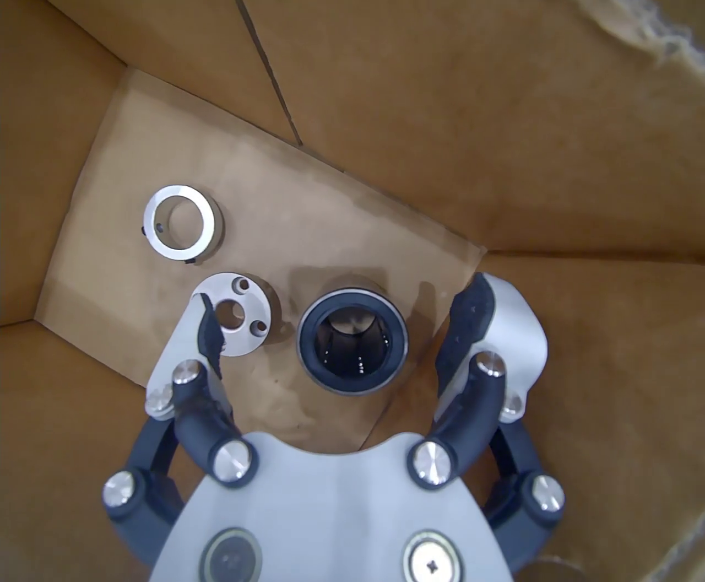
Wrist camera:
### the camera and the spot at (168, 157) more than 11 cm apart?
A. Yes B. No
A

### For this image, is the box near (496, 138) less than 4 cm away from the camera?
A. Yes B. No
B

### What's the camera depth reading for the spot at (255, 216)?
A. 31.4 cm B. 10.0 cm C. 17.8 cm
C

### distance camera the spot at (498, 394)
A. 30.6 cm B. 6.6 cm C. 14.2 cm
B

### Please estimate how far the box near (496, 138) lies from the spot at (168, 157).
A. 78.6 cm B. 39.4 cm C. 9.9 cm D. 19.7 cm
D

